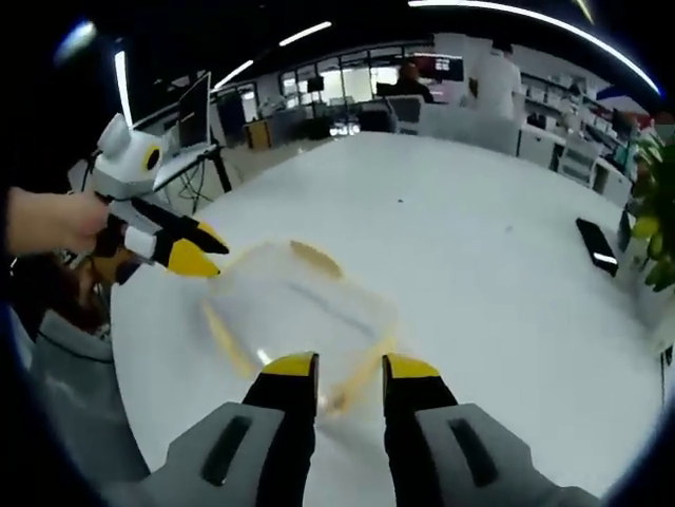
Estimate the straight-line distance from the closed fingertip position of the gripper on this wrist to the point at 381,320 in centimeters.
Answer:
10.5

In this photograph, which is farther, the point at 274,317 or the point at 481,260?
the point at 481,260

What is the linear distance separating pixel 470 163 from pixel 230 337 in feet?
2.361

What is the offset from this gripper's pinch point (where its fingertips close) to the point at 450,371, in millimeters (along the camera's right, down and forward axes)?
(86, 51, 46)

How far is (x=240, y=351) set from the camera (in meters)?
0.215

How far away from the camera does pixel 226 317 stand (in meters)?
0.252

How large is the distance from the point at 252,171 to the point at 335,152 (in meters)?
3.289

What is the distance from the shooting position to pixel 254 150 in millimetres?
4384

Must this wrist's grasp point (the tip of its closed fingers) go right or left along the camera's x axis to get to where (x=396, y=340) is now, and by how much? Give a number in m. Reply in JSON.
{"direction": "right", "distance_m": 0.038}

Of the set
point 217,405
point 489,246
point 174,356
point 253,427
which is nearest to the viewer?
point 253,427

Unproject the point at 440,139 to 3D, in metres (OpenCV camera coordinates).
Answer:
(0.396, -0.495, 0.796)

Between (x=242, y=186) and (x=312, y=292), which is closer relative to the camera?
(x=312, y=292)

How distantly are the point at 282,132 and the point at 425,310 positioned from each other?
5209mm

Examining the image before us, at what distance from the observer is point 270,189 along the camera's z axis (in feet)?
1.782

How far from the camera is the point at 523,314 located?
0.645ft

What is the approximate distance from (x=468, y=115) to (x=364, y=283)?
900 mm

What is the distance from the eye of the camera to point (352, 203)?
42.2 cm

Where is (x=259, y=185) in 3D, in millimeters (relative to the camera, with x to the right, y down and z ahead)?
(-248, -205, 583)

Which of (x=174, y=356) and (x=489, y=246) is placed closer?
(x=174, y=356)

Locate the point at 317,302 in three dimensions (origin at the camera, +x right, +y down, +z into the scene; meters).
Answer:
(-0.034, 0.053, 0.257)

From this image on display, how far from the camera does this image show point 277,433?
46mm

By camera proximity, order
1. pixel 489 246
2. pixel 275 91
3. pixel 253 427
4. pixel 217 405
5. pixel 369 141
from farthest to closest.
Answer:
pixel 275 91
pixel 369 141
pixel 489 246
pixel 217 405
pixel 253 427

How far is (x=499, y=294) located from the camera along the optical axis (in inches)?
8.85

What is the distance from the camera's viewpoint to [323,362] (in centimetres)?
20.0

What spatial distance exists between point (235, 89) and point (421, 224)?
592.3 cm

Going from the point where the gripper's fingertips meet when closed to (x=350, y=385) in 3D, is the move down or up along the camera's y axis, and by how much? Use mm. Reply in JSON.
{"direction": "down", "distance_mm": 61}

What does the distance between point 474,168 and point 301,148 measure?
412.4cm
